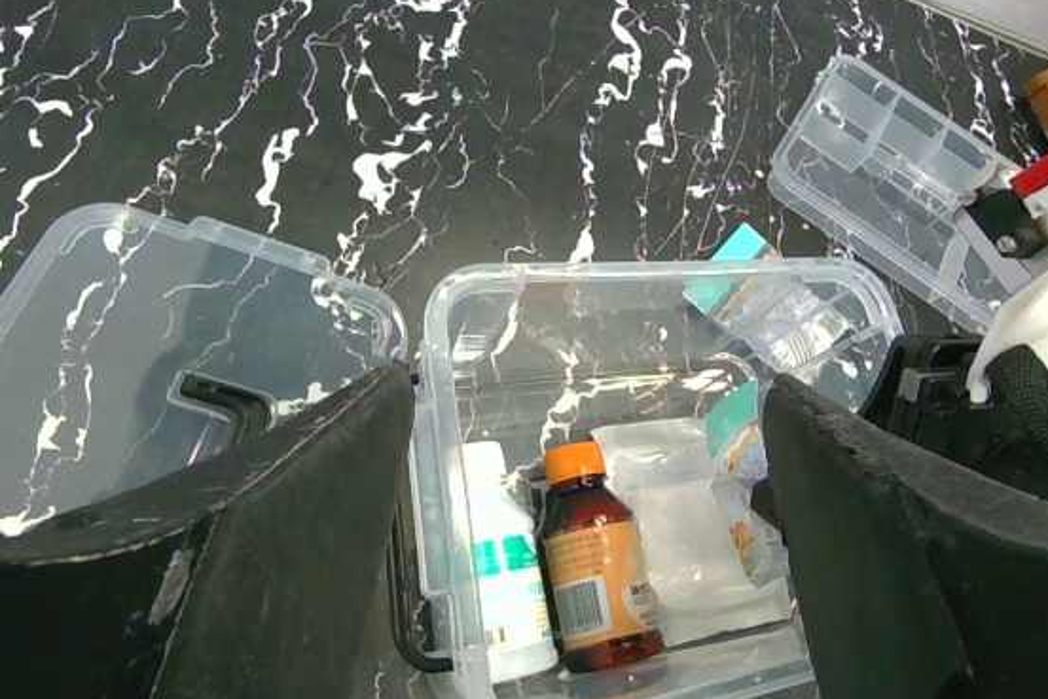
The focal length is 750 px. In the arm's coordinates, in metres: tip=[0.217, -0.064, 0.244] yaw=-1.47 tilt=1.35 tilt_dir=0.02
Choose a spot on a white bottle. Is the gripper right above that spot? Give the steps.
White bottle: at (516, 622)
Where the gripper would land: (470, 499)
Gap right in the image ≈ 0.036 m
Gap up in the image ≈ -0.033 m
Image right, in the arm's axes = (cos(yaw), sin(yaw)) = (cos(-1.47), sin(-1.47)) = (0.101, -0.995)
Image up, in the arm's axes = (-sin(yaw), cos(yaw)) = (0.995, 0.101)
Move = gap right × image right + gap up × image up = 0.036 × (0.101, -0.995) + (-0.033) × (0.995, 0.101) = (-0.029, -0.039) m
New position = tip + move = (0.217, -0.064) + (-0.029, -0.039) = (0.188, -0.103) m
Distance to move = √((-0.029)² + (-0.039)²) = 0.049 m
Lined up (within 0.02 m)? 0.049 ≥ 0.02, so no
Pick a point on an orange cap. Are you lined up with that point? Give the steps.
Orange cap: at (575, 461)
Where the gripper would land: (470, 499)
Gap right in the image ≈ 0.063 m
Gap up in the image ≈ 0.039 m
Image right, in the arm's axes = (cos(yaw), sin(yaw)) = (cos(-1.47), sin(-1.47)) = (0.101, -0.995)
Image up, in the arm's axes = (-sin(yaw), cos(yaw)) = (0.995, 0.101)
Move = gap right × image right + gap up × image up = 0.063 × (0.101, -0.995) + 0.039 × (0.995, 0.101) = (0.045, -0.059) m
New position = tip + move = (0.217, -0.064) + (0.045, -0.059) = (0.262, -0.123) m
Distance to move = √(0.045² + (-0.059)²) = 0.074 m
Lined up (within 0.02 m)? 0.074 ≥ 0.02, so no
